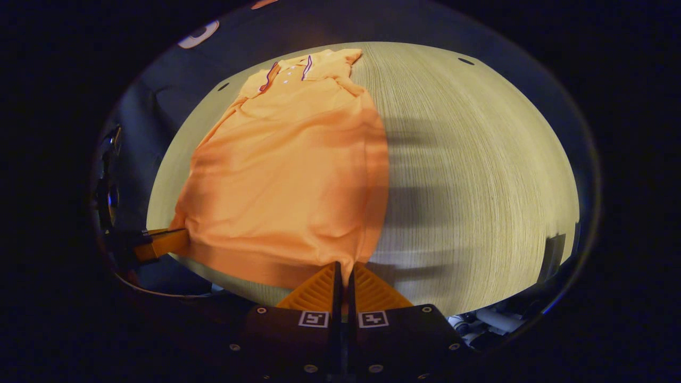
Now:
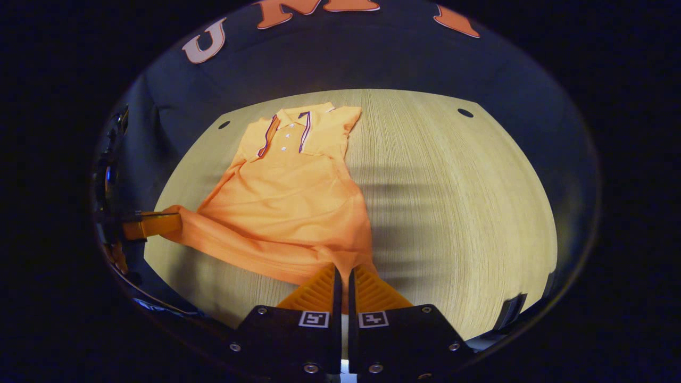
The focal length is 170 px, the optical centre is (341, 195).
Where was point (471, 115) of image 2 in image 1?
[472, 63]
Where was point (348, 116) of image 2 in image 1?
[350, 53]
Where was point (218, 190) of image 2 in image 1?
[218, 126]
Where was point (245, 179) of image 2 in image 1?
[245, 111]
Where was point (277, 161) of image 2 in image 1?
[279, 91]
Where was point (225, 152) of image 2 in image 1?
[225, 105]
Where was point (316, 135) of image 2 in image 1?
[318, 67]
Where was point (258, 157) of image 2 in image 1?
[260, 92]
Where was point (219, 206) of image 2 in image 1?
[217, 136]
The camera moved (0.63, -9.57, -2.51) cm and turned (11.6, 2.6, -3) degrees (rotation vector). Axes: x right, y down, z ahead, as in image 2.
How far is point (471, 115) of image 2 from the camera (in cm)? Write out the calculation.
In image 1: (472, 63)
Lens distortion: too large to triangulate
Depth by eye: about 35.3 cm
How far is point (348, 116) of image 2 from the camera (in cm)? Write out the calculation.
In image 1: (350, 53)
Lens distortion: too large to triangulate
Depth by eye: about 34.0 cm
